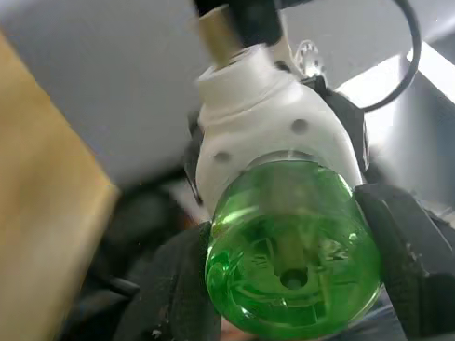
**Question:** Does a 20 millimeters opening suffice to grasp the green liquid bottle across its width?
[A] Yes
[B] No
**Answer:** B

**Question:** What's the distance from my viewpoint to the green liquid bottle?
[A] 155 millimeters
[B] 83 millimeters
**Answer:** B

